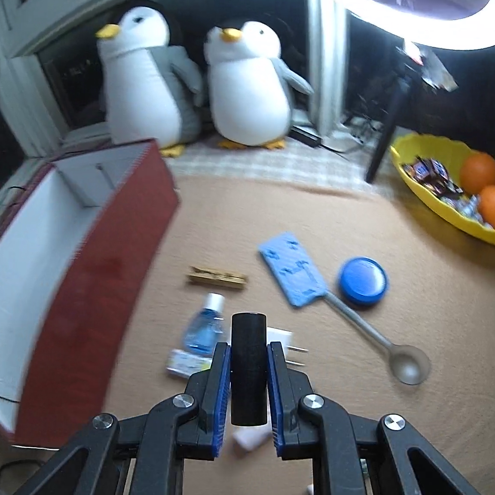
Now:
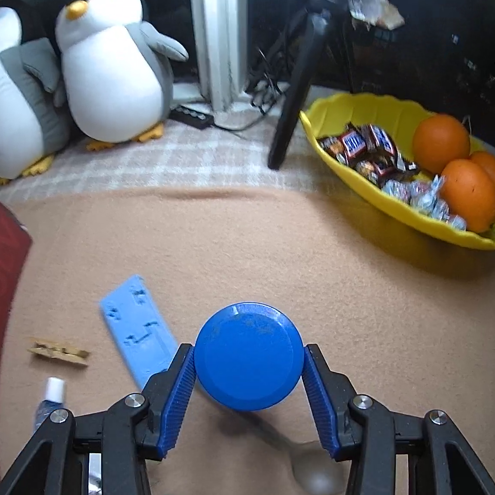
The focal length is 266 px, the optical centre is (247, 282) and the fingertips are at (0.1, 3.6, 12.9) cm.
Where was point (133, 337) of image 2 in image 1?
[288, 269]
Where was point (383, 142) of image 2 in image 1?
[440, 171]
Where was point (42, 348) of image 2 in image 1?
[205, 273]
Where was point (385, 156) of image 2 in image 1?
[441, 181]
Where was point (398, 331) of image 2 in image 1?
[449, 289]
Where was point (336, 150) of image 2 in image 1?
[410, 173]
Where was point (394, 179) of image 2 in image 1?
[447, 197]
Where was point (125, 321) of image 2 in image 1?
[281, 259]
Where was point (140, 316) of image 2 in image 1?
[294, 257]
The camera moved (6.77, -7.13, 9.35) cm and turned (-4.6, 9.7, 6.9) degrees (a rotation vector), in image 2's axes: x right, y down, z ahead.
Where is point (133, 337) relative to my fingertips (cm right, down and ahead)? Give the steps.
Match in image 1: (288, 269)
Lens distortion: too large to triangulate
Depth by eye ≈ 16.3 cm
Right of the camera ≈ -7.6 cm
Down from the camera ≈ 3.7 cm
Offset = (right, down, depth) - fingertips = (-7.6, 3.7, 16.3) - (0.1, 3.6, 12.9) = (-7.7, 0.1, 3.4) cm
Between the fingers? no
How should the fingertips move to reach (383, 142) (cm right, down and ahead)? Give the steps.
Match in image 1: (440, 171)
Lens distortion: too large to triangulate
Depth by eye ≈ 20.2 cm
Right of the camera ≈ 12.8 cm
Down from the camera ≈ -13.3 cm
Offset = (right, down, depth) - fingertips = (12.8, -13.3, 20.2) - (0.1, 3.6, 12.9) = (12.7, -16.9, 7.3) cm
Between the fingers? no
